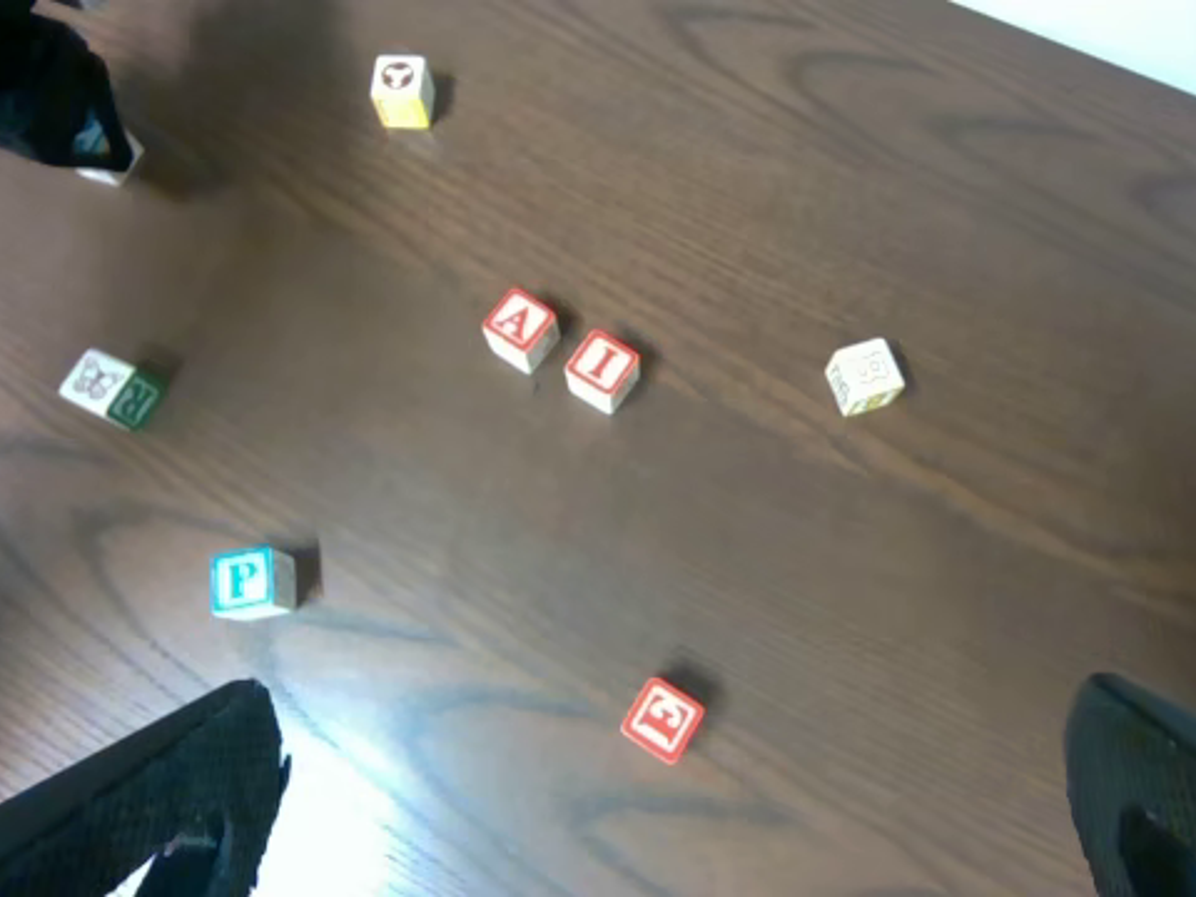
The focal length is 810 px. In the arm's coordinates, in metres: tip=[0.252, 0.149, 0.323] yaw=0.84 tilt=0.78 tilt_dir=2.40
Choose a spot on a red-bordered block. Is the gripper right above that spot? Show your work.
Red-bordered block: pixel (659, 726)
Spot straight below the gripper: (655, 741)
Error right in the picture: about 0.002 m
Error up in the picture: about 0.007 m
Picture right, in the arm's axes = (cos(yaw), sin(yaw)) = (cos(0.84), sin(0.84)) = (0.667, 0.745)
Picture up, in the arm's axes = (-sin(yaw), cos(yaw)) = (-0.745, 0.667)
Move = error right * picture right + error up * picture up = 0.002 * (0.667, 0.745) + 0.007 * (-0.745, 0.667) = (-0.004, 0.006) m
Target = tip + move = (0.252, 0.149) + (-0.004, 0.006) = (0.248, 0.155) m
Distance to move = sqrt((-0.004)^2 + 0.006^2) = 0.007 m
Lined up (within 0.02 m)? 0.007 < 0.02, so yes
